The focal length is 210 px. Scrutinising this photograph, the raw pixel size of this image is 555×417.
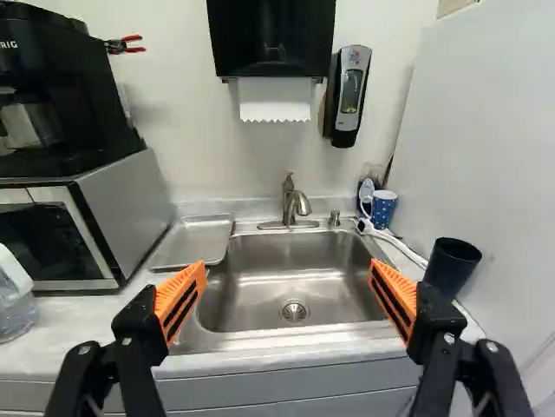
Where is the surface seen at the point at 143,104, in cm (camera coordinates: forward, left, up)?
(70.4, 48.9, 38.5)

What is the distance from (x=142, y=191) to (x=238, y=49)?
50.1cm

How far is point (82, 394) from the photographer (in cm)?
8.2

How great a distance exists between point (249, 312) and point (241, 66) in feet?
2.485

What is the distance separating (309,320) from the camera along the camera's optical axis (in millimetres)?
728

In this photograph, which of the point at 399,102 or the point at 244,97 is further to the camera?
the point at 399,102

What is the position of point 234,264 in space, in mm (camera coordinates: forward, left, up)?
(829, 204, -191)

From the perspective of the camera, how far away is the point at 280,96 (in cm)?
57.1

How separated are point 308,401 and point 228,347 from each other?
27.6 cm

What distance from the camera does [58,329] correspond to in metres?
0.472

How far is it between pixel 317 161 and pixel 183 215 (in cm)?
61.9

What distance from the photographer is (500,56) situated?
1.323 ft

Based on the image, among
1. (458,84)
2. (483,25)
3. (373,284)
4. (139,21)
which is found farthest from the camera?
(139,21)

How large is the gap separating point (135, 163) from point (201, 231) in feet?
1.064

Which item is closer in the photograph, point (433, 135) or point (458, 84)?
point (458, 84)

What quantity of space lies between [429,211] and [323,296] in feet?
1.557

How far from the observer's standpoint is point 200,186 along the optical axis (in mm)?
867

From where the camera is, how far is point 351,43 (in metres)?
0.661

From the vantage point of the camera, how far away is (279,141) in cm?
80.8

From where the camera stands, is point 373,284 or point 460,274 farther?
point 460,274

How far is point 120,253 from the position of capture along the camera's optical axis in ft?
1.807

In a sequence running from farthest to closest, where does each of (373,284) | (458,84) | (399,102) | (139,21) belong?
1. (399,102)
2. (139,21)
3. (458,84)
4. (373,284)

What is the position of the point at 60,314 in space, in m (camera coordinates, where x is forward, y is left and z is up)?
(0.506, 0.572, -0.249)
